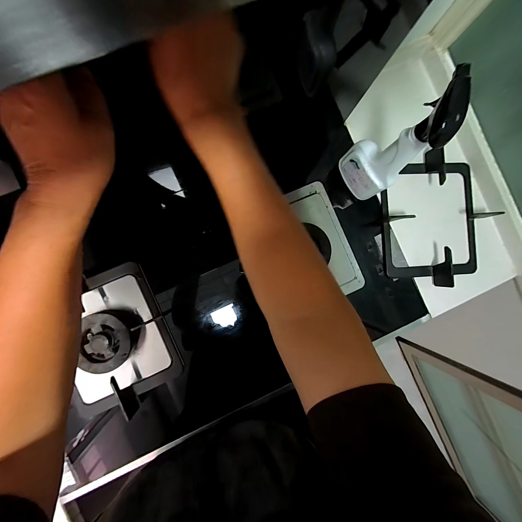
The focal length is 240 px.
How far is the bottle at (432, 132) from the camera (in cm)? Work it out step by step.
Edge pixels: (346, 186), (470, 89)
Physical size ≈ 28.3 cm
Size in the image = √((470 - 346)² + (186 - 89)²) = 157 px
Distance = focal length × physical size / size in the image = 240 × 28.3 / 157 = 43.3 cm
